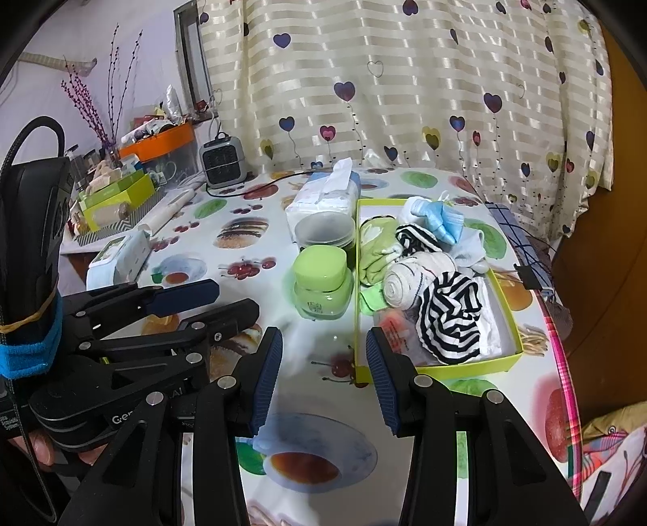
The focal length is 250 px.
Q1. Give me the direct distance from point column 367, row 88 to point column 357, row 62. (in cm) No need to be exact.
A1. Approximately 9 cm.

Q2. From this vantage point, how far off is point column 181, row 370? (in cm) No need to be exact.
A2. Roughly 8 cm from the viewpoint.

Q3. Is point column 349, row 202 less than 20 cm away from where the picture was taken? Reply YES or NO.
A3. NO

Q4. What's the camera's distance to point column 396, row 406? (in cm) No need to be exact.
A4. The camera is 7 cm from point column 396, row 406.

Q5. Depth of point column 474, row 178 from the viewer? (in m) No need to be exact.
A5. The camera is 0.65 m from point column 474, row 178.

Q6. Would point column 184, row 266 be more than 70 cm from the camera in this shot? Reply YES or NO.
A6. NO

